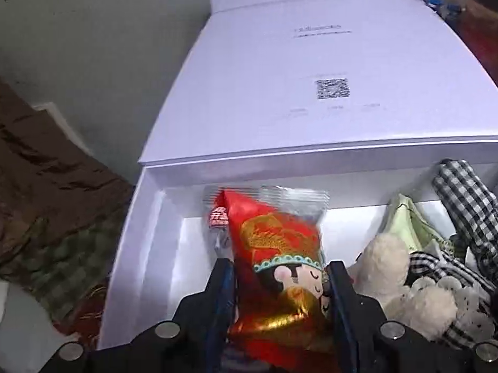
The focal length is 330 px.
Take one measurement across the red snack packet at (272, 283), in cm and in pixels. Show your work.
Actual span ≈ 2.9 cm
Opposite edges: (237, 289), (324, 276)
Apparent span = sqrt((324 - 237)^2 + (289 - 276)^2) = 88 px
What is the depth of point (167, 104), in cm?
20.8
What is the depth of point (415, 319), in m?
0.097
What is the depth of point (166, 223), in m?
0.189
